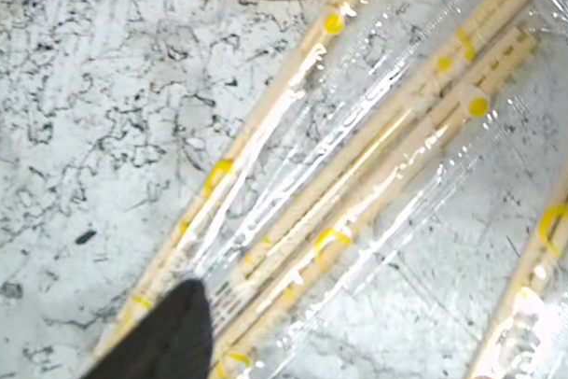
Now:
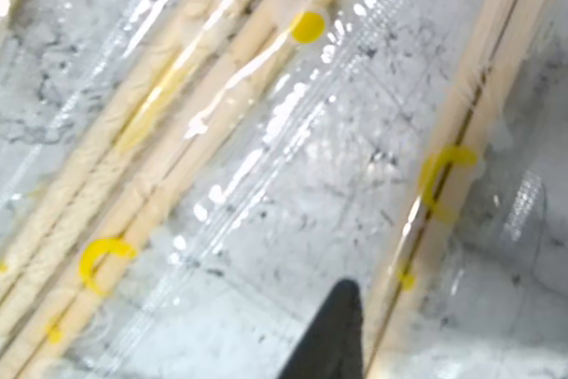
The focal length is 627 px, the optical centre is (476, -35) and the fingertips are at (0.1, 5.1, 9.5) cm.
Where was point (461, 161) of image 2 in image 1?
[567, 214]
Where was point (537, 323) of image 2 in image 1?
out of view
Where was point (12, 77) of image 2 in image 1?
[294, 120]
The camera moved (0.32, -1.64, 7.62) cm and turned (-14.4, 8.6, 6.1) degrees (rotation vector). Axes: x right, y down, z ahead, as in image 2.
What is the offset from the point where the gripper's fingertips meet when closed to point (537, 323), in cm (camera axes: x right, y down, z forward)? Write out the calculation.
Match in image 1: out of view, so can't triangulate
Depth by eye ~ 11.4 cm
Right of the camera ~ 1.1 cm
Down from the camera ~ 6.1 cm
Offset = (right, down, depth) - fingertips = (1.1, 6.1, 11.4) - (0.1, 5.1, 9.5) = (1.0, 1.0, 1.9) cm
Would the fingertips close on that exact spot? maybe
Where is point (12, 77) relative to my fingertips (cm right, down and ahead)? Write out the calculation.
Match in image 1: (294, 120)
Lens distortion: small
Corrected for the turn = (294, 120) rotated by (14.4, -8.6, -6.1) degrees = (204, -13)
Disparity in x = 204 - 12 = 192 px
Pixels from centre = 204 - 476 = -272 px
Depth = (focal length * move right - pixels from centre * move ahead) / disparity = (627 * 0.32 - (-272) * 7.62) / 192 = (200.64 - (-2072.64)) / 192 = 2273.28 / 192 = 11.8 cm
Right of the camera = (x - centre x) * depth / focal length = (12 - 476) * 11.8 / 627 = -8.7 cm
Down from the camera = (y - centre y) * depth / focal length = (77 - (-35)) * 11.8 / 627 = 2.1 cm
Offset = (right, down, depth) - fingertips = (-8.7, 2.1, 11.8) - (0.1, 5.1, 9.5) = (-8.8, -3.0, 2.3) cm
Would the fingertips close on that exact spot? no
